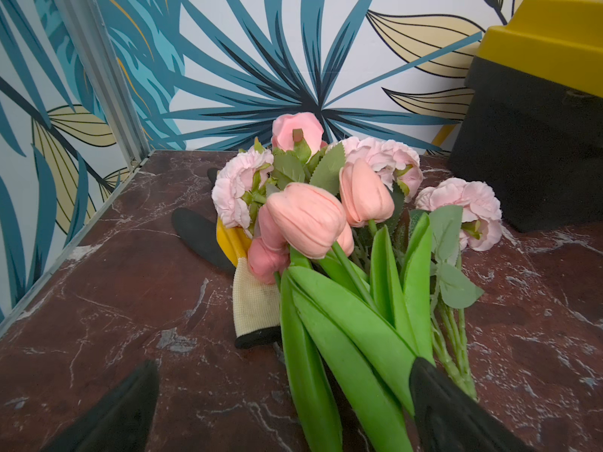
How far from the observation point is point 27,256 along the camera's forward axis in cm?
26.3

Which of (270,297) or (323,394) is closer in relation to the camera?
(323,394)

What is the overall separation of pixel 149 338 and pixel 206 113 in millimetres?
333

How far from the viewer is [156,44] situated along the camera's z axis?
341mm

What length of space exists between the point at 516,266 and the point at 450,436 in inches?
9.95

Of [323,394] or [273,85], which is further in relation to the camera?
[273,85]

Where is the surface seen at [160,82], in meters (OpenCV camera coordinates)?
(-0.217, -0.206, 0.371)

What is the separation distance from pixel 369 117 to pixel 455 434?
41.1cm

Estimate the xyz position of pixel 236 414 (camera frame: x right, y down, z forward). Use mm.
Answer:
(-43, 116, 164)

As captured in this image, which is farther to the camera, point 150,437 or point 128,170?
point 128,170

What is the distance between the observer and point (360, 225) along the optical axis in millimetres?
190

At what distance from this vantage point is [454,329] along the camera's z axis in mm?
191

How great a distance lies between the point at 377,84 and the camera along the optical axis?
38.7 centimetres

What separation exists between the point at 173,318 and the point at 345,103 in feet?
1.197

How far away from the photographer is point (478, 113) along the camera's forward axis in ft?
1.055

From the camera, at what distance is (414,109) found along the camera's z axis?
410 millimetres

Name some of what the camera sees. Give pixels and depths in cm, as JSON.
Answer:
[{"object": "yellow-black glove", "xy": [254, 306], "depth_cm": 19.6}]

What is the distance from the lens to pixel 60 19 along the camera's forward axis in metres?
0.295
